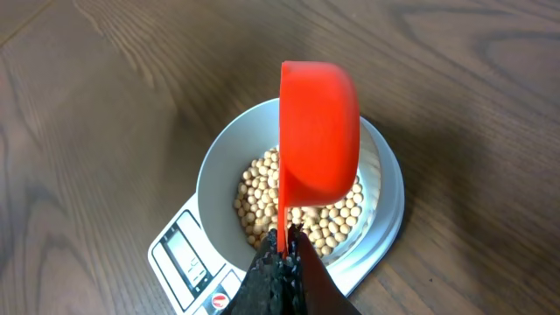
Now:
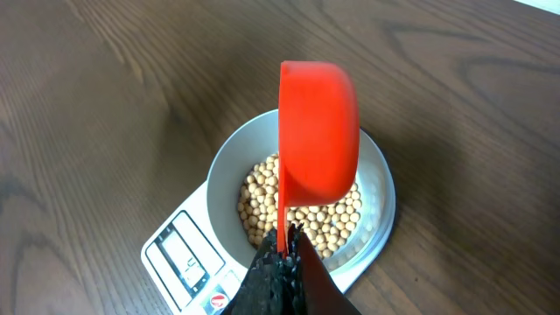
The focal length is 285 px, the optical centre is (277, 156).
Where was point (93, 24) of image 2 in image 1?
[110, 36]
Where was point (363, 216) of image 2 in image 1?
[365, 210]
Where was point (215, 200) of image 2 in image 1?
[211, 198]
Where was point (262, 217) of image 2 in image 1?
[259, 213]
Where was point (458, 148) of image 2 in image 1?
[478, 133]
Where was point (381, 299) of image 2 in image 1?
[391, 301]
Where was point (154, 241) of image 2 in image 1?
[159, 241]
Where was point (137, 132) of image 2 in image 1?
[148, 135]
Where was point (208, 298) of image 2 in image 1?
[210, 298]
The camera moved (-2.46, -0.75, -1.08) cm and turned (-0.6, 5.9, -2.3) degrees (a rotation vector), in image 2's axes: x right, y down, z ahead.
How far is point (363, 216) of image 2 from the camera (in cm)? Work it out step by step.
In image 1: (365, 210)
Lens distortion: small
Corrected for the turn = (365, 210) rotated by (0.6, -5.9, 2.3) degrees = (332, 208)
Parallax in x = 332 - 363 = -31 px
Pixels from centre = 332 - 277 = 55 px
Depth = (focal length · move right - pixels from centre · move ahead) / parallax = (285 · (-2.46) - 55 · (-1.08)) / (-31) = (-701.1 - (-59.4)) / (-31) = -641.7 / (-31) = 20.7 cm
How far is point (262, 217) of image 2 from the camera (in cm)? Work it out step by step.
In image 1: (259, 213)
Lens distortion: small
Corrected for the turn = (259, 213) rotated by (0.6, -5.9, 2.3) degrees = (227, 209)
Parallax in x = 227 - 262 = -35 px
Pixels from centre = 227 - 277 = -50 px
Depth = (focal length · move right - pixels from centre · move ahead) / parallax = (285 · (-2.46) - (-50) · (-1.08)) / (-35) = (-701.1 - 54) / (-35) = -755.1 / (-35) = 21.6 cm
